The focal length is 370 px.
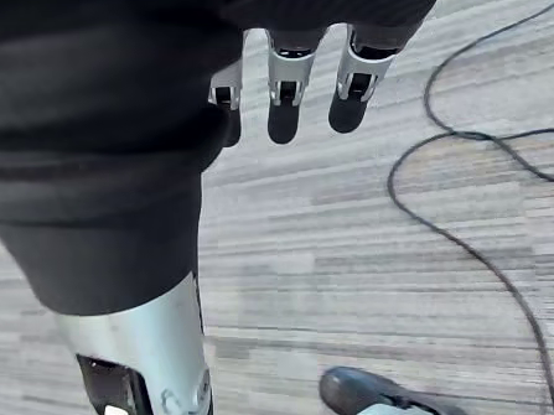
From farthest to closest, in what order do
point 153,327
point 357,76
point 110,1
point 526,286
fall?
point 526,286 → point 357,76 → point 153,327 → point 110,1

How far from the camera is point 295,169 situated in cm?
69.6

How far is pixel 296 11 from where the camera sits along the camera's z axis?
2.91 inches

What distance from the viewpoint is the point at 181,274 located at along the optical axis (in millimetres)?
67

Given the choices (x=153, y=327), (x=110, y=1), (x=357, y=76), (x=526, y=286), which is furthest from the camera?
(x=526, y=286)

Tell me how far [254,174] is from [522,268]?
0.435m

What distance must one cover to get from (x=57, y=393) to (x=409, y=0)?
3.151 ft

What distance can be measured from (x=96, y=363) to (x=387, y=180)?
1.994 feet

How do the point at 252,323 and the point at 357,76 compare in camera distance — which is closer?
the point at 357,76

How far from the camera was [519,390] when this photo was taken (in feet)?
1.608

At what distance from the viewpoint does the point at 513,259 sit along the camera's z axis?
0.537 m

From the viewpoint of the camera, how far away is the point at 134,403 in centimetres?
6.5

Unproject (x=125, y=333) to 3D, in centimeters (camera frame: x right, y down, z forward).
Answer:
(-2.6, 2.2, 6.1)

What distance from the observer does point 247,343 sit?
2.061ft

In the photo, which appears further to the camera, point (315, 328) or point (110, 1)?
point (315, 328)

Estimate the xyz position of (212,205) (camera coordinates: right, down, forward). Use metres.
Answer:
(-0.131, -0.005, 0.746)

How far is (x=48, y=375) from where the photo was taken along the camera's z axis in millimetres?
787

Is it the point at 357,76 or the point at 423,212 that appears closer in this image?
the point at 357,76

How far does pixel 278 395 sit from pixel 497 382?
0.293m

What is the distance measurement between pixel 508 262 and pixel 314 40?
20.51 inches

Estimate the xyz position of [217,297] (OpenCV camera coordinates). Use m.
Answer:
(-0.110, 0.166, 0.676)

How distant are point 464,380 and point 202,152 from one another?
0.567 meters

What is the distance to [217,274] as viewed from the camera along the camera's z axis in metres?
0.692
